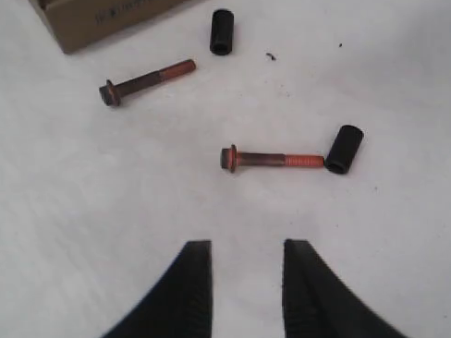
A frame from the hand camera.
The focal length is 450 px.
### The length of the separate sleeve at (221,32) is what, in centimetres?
~4cm.

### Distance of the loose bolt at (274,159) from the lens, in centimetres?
~32cm.

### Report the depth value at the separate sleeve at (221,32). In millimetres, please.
~350mm.

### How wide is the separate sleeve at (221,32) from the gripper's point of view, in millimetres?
~18mm.

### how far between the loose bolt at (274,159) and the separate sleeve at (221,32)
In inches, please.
~4in.

